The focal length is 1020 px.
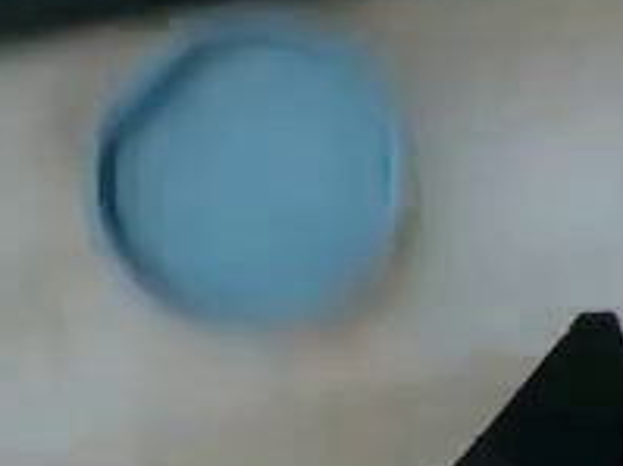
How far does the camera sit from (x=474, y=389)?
23.1 cm

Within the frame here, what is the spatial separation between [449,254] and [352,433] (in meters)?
0.046

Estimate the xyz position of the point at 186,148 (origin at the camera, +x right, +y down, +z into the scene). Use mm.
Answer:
(-25, -18, 221)

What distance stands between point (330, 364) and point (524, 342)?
4.5 centimetres

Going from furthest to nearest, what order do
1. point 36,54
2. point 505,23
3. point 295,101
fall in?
point 36,54
point 505,23
point 295,101

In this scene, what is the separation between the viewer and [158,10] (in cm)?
25.6

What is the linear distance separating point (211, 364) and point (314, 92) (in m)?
0.070

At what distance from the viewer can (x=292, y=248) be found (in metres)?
0.215

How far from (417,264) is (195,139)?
0.189 feet

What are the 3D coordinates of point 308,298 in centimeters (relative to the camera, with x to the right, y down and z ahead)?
(0.0, 1.3, 21.5)

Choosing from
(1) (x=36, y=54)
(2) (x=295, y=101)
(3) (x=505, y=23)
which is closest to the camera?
(2) (x=295, y=101)

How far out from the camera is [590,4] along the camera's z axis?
234 millimetres

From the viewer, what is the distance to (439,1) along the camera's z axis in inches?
9.57

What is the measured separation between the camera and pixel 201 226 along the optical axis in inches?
8.63

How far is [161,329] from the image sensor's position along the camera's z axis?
0.250 m

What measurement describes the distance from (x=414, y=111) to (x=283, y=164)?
0.041 m

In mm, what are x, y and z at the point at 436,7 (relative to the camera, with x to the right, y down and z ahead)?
(30, -55, 243)

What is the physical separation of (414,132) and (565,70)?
39 millimetres

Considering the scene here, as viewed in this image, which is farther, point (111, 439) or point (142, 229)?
point (111, 439)

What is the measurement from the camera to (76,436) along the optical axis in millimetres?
252

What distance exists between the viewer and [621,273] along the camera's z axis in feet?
0.742

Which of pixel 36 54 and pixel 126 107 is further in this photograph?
pixel 36 54
